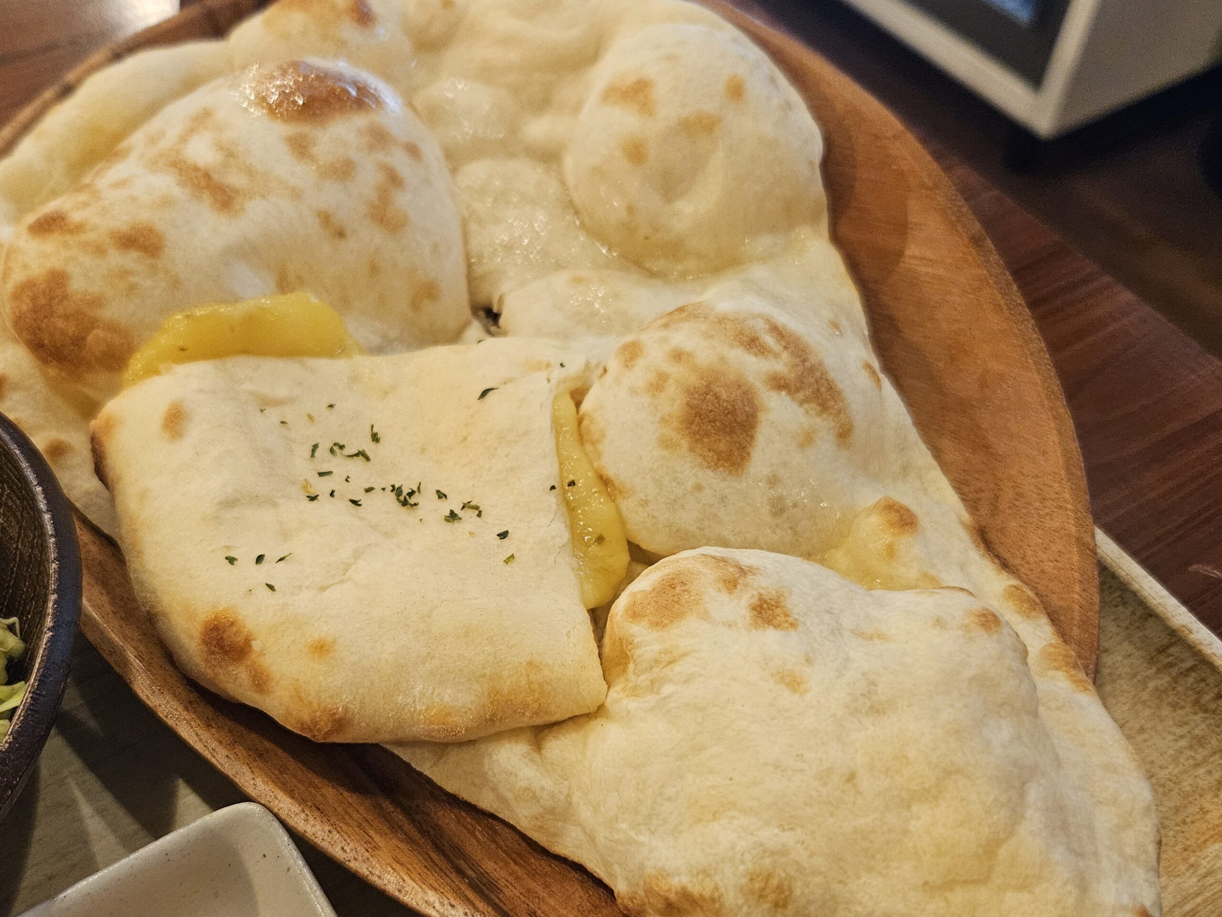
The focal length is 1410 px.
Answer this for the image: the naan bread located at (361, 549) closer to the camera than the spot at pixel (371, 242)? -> Yep.
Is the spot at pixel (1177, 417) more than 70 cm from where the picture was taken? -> Nope.
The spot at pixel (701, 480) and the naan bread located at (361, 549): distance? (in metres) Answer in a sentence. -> In the real scene, the spot at pixel (701, 480) and the naan bread located at (361, 549) are separated by 0.086 m, point to point.
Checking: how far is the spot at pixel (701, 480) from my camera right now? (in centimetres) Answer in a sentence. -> The spot at pixel (701, 480) appears at a camera distance of 35.7 cm.
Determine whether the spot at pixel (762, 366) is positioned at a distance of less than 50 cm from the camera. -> Yep.
